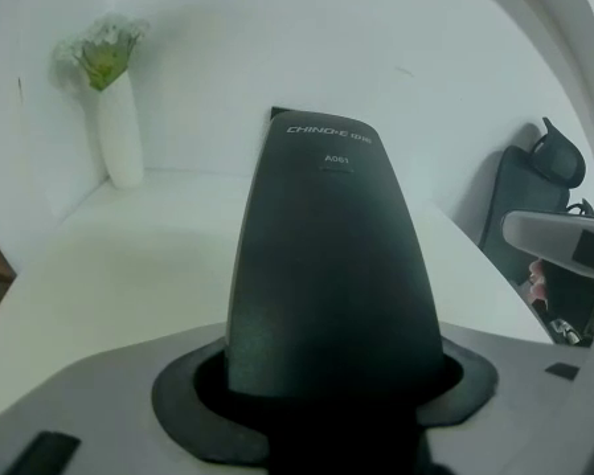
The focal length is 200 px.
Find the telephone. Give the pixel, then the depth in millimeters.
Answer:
(330,265), 80 millimeters

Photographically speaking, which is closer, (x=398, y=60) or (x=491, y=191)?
(x=398, y=60)

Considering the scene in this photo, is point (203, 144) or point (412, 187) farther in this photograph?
point (412, 187)

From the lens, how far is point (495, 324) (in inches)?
7.98

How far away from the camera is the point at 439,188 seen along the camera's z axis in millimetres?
467

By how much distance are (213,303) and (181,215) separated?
0.545 ft

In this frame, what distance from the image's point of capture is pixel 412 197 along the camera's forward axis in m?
0.479

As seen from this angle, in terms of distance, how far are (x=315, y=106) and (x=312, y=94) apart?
0.075 ft

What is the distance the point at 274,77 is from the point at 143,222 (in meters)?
0.318

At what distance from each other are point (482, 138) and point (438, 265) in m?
0.420

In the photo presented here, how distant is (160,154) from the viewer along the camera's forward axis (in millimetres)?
356

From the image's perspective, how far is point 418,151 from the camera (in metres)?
0.393

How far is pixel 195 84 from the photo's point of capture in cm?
28.1

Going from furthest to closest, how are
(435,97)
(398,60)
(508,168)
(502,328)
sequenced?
(508,168)
(435,97)
(398,60)
(502,328)

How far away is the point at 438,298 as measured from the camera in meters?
0.239

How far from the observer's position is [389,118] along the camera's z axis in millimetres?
343

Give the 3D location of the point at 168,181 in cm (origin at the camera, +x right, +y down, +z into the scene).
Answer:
(-25.3, -10.2, 35.5)

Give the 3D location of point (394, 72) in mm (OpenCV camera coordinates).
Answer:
(181, -321, 279)
